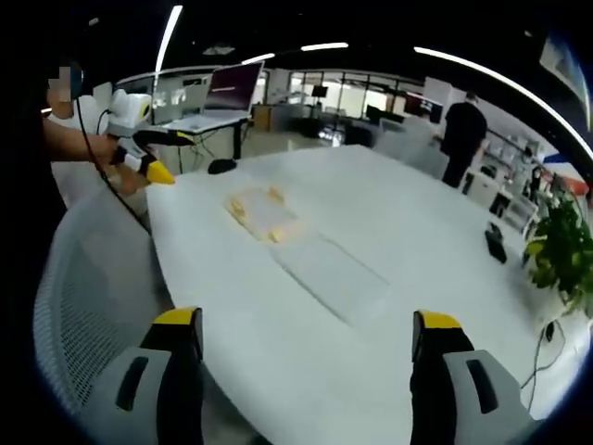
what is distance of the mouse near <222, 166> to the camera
It's 21.8 inches away.

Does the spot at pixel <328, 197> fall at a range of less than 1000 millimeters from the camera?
Yes.

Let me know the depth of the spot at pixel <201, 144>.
Roughly 34.9 inches.

